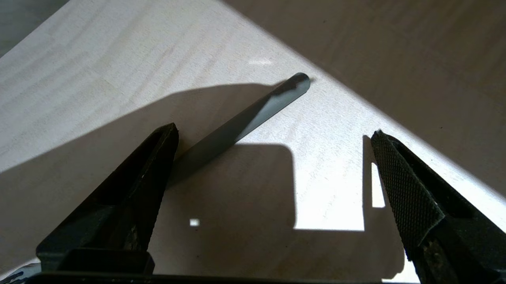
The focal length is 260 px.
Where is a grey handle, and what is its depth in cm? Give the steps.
Pixel: (244, 117)
Edges: (230, 118), (243, 137)
Size in the image = sqrt((243 - 230)^2 + (137 - 118)^2) = 23 px
Physical size: about 1.2 cm
Distance from the camera = focal length * physical size / size in the image = 260 * 1.2 / 23 = 13.6 cm
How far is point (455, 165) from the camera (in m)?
0.137
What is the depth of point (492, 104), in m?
0.144
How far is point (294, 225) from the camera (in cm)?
12.9
